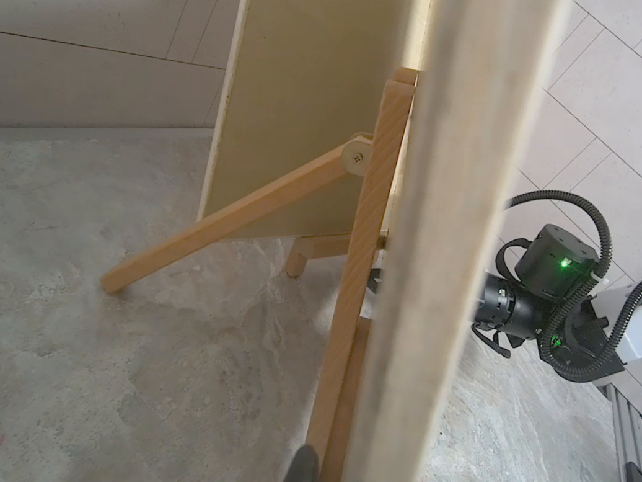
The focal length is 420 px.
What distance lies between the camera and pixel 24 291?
0.292m

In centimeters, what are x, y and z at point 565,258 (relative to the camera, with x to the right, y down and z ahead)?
(26.4, 1.8, 43.1)

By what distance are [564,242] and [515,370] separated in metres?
0.226

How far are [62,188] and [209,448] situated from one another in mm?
233

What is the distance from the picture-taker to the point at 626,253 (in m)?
0.736

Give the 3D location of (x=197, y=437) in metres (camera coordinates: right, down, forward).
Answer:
(-0.082, 0.123, 0.293)

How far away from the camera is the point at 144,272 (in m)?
0.302

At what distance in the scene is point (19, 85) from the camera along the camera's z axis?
0.382 metres

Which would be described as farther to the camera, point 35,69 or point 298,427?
point 35,69

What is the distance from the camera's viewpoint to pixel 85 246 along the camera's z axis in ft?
1.109

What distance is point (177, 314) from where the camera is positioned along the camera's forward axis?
13.60 inches

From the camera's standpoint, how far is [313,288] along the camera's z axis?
45.6 cm

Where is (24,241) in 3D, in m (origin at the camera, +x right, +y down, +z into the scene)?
(-0.212, -0.001, 0.315)

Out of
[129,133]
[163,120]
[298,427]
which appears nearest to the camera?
[298,427]

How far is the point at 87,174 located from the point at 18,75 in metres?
0.098

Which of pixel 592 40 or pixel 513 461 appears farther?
pixel 592 40

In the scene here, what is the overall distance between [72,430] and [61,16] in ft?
1.028

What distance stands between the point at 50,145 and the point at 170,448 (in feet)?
0.884

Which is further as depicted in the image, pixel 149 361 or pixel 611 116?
pixel 611 116

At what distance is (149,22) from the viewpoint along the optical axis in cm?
41.8

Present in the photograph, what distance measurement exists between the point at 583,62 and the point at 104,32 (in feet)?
2.443

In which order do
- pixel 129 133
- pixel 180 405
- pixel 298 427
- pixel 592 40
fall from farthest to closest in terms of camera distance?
1. pixel 592 40
2. pixel 129 133
3. pixel 298 427
4. pixel 180 405

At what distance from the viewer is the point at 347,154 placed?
0.177m
